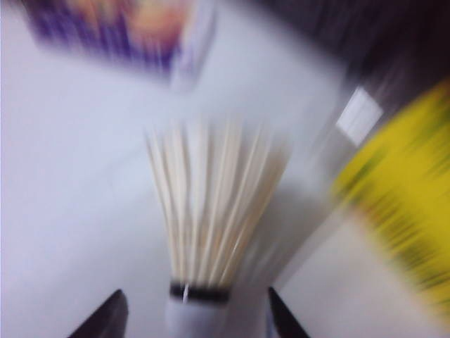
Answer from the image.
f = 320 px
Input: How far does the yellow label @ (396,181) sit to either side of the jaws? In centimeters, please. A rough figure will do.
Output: Probably 8 centimeters to the right.
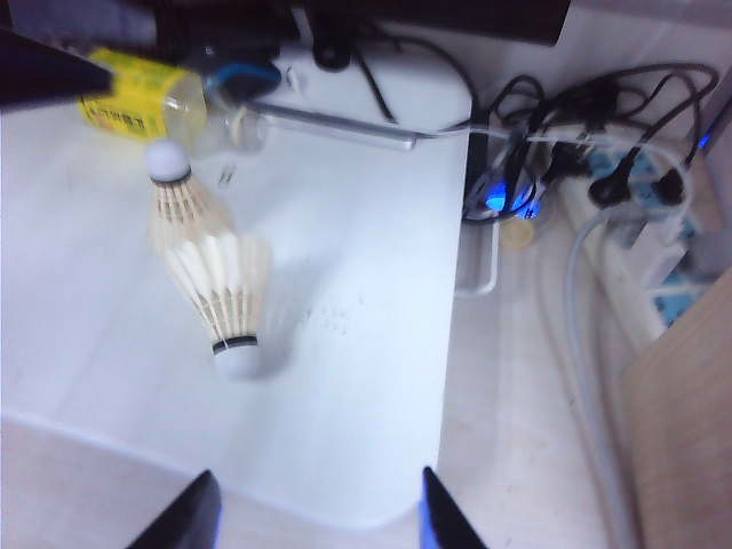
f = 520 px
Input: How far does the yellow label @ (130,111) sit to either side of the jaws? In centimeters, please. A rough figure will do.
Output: Probably 19 centimeters to the left.
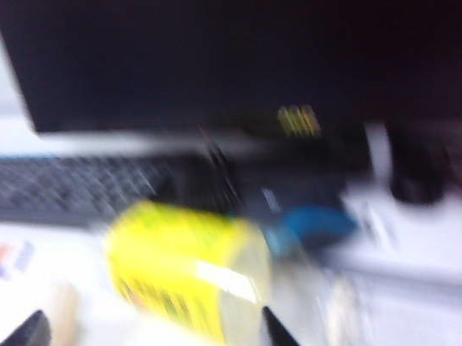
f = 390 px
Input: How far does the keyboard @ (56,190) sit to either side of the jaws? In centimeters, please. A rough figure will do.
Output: Probably 14 centimeters to the left.
